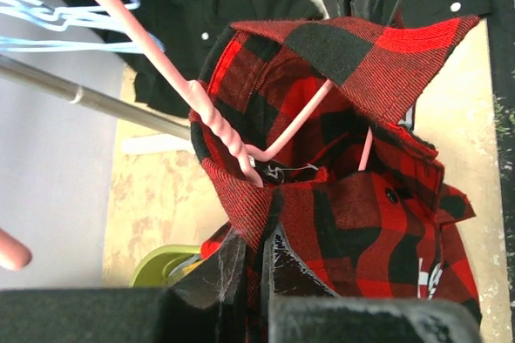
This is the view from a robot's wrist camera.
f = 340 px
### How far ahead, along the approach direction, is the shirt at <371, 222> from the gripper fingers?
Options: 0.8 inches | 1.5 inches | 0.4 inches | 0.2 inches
1.5 inches

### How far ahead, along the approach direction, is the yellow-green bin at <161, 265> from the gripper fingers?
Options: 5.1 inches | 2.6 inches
5.1 inches

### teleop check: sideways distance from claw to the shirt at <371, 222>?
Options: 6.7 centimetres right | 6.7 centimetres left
6.7 centimetres right

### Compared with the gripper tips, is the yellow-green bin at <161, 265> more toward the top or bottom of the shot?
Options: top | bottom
bottom

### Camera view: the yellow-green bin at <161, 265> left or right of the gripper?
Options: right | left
left

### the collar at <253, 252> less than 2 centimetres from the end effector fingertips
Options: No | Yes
No

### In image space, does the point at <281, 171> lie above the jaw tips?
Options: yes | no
yes

